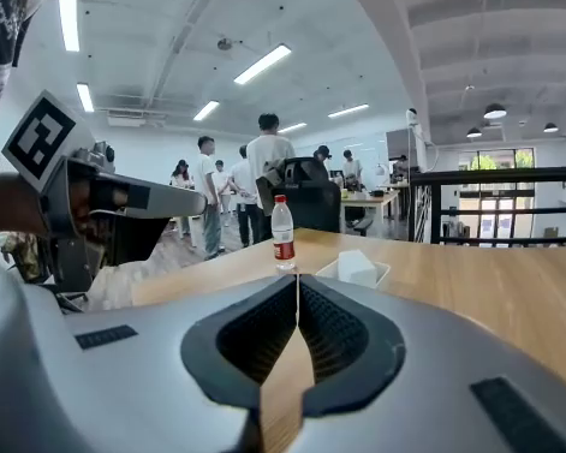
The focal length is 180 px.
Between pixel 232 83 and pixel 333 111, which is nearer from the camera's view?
pixel 232 83

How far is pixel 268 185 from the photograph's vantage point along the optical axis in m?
1.176

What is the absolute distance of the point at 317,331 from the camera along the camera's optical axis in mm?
97

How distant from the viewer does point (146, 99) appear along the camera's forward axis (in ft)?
11.145

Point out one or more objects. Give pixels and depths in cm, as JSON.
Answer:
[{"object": "holder", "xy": [355, 270], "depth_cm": 33.2}]

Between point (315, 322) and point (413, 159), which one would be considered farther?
point (413, 159)

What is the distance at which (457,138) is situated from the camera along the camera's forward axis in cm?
368.0

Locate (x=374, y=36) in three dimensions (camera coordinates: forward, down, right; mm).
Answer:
(1956, -3446, 1660)

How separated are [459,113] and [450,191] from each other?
265.0cm

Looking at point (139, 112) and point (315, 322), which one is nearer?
point (315, 322)

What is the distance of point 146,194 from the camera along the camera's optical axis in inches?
5.46

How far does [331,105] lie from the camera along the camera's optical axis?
484.5 centimetres

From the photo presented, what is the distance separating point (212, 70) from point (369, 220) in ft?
14.440

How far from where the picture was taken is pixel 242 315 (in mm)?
78

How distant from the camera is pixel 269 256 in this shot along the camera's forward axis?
2.221 feet

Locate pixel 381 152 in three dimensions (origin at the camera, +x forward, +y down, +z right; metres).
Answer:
(4.354, -2.024, 2.779)

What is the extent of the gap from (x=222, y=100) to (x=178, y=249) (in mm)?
4223

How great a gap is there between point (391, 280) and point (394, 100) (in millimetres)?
5750
